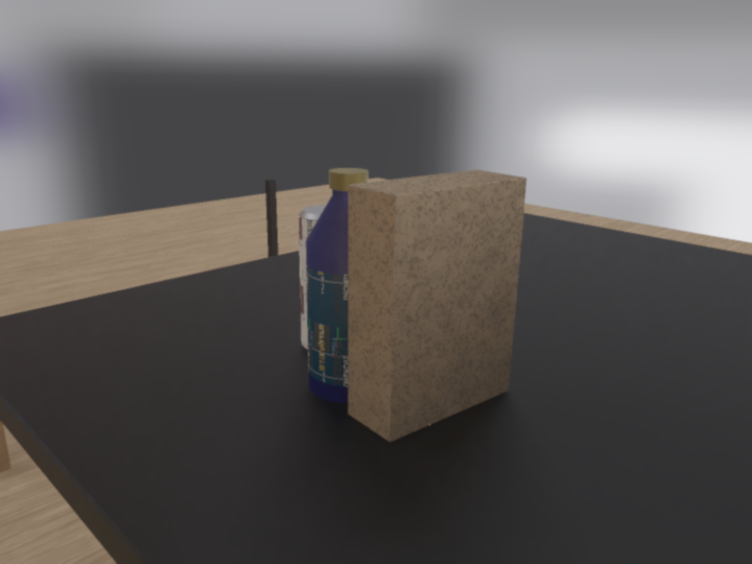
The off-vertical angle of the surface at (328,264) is 0°.
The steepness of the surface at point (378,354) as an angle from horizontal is 90°.
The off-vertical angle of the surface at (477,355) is 0°.
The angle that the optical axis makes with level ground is 18°.
